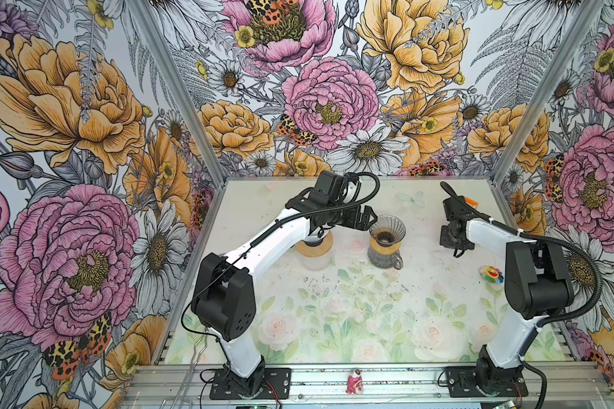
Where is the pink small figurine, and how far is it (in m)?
(355, 382), 0.717 m
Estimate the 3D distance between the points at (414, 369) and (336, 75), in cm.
90.9
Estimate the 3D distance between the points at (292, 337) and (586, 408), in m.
0.789
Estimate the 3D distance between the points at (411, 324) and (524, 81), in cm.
86.4
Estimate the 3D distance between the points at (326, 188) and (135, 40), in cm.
66.8
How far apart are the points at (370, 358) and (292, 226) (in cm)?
47.4
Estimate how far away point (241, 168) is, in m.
1.238
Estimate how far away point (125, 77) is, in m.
0.736
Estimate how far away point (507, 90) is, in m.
0.987
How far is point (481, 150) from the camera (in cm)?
118.3
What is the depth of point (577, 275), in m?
0.850
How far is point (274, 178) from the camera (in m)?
1.288
